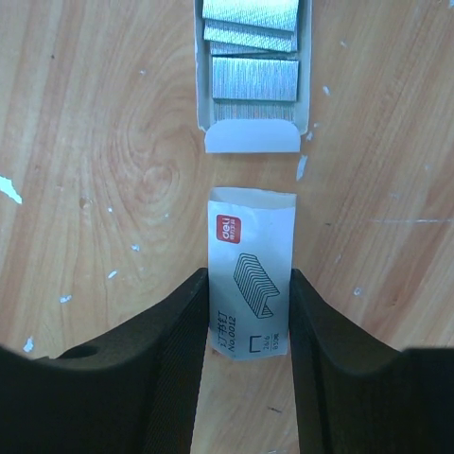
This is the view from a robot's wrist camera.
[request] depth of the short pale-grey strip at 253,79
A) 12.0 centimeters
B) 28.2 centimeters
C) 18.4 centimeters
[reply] A
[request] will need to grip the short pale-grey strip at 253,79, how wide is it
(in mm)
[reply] 11 millimeters.
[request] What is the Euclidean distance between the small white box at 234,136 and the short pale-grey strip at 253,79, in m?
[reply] 0.018 meters.
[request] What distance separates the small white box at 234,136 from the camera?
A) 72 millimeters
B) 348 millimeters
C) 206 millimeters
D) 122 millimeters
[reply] D
